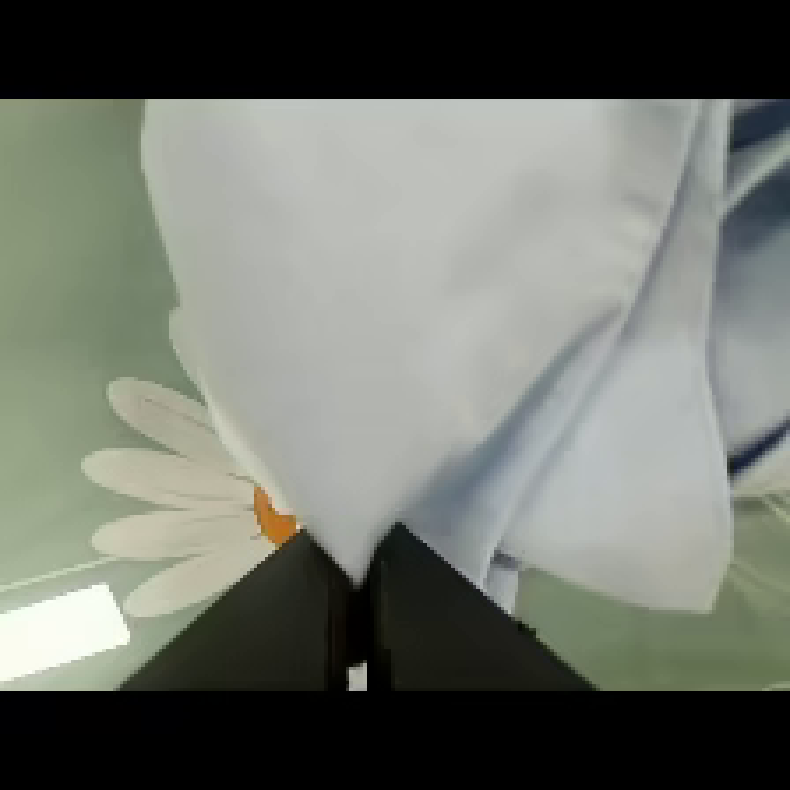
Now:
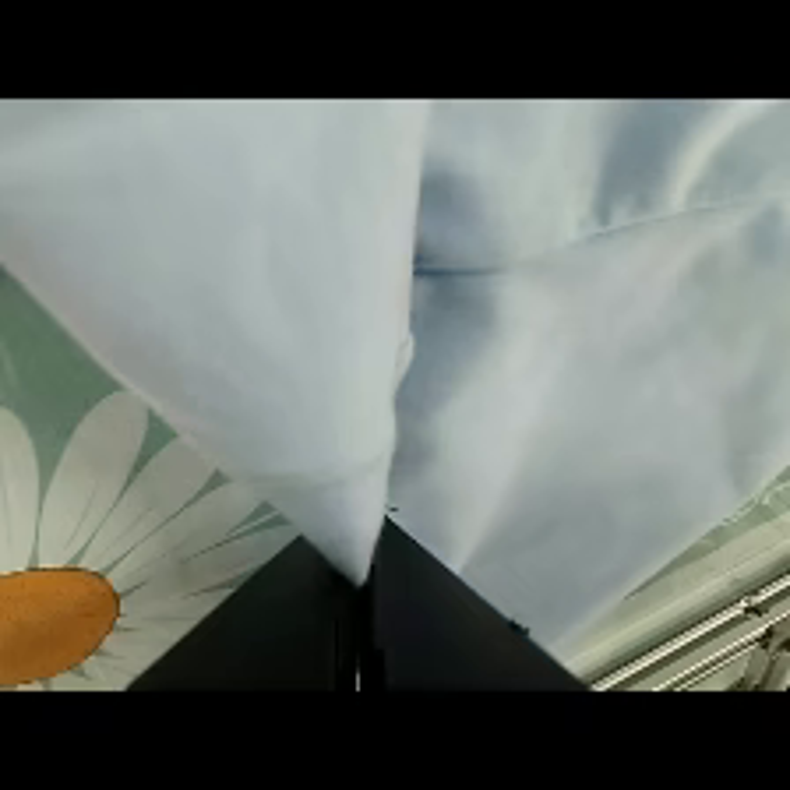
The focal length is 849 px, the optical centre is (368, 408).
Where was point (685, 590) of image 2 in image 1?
out of view
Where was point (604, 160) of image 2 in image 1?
out of view
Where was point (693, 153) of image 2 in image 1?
out of view
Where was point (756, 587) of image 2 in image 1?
out of view
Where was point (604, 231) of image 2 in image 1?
out of view
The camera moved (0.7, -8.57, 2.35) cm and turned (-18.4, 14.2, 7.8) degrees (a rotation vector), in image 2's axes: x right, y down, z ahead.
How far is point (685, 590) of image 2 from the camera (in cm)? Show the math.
In image 1: out of view, so can't triangulate
Estimated depth ≈ 33.0 cm
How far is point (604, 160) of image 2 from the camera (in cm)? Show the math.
In image 1: out of view, so can't triangulate
Estimated depth ≈ 17.1 cm
